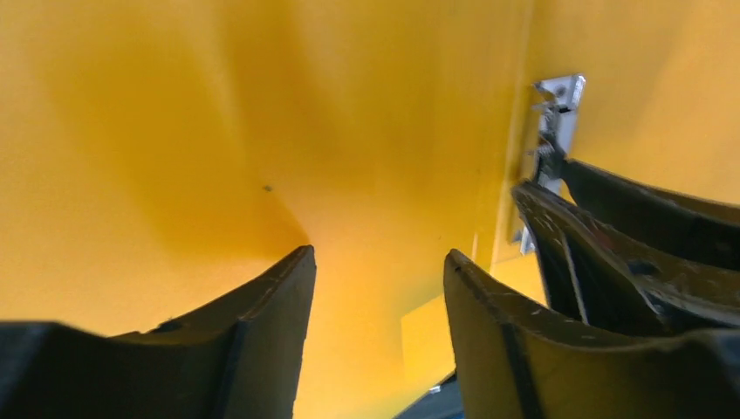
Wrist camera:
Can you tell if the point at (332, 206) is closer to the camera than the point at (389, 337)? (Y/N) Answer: Y
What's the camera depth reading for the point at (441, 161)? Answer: 0.181 m
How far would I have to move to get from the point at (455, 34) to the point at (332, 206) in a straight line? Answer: 0.089 m
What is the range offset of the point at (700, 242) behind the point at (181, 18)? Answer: 0.030 m
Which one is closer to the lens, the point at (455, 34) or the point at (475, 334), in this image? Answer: the point at (475, 334)
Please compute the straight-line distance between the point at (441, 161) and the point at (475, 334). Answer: 0.100 m
